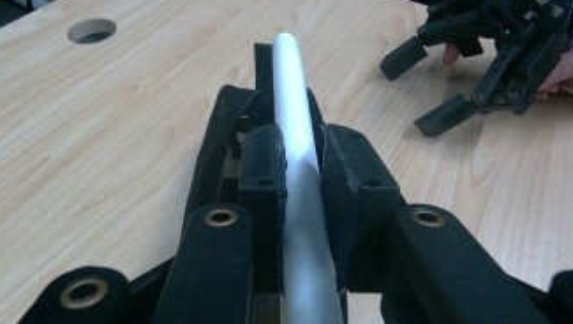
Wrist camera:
[request] Find the depth of the spot at pixel (0,71). Measure in centimetres. Answer in JSON.
[reply] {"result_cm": 33.9}
[request] Find the depth of the rod @ (293,94). Measure in centimetres. Answer in JSON.
[reply] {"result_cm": 16.5}
[request] Find the depth of the spot at pixel (450,27). Measure in centimetres. Answer in JSON.
[reply] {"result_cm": 31.8}
[request] Find the depth of the spot at pixel (71,212). Measure in centimetres. Answer in JSON.
[reply] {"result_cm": 25.1}
[request] Find the depth of the spot at pixel (369,62). Measure in centimetres. Answer in JSON.
[reply] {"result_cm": 37.6}
[request] Find the depth of the spot at pixel (462,184). Measure in centimetres. Answer in JSON.
[reply] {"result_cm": 28.8}
[request] What's the camera's distance to the spot at pixel (415,164)? Measure in centimetres. Answer in JSON.
[reply] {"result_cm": 29.7}
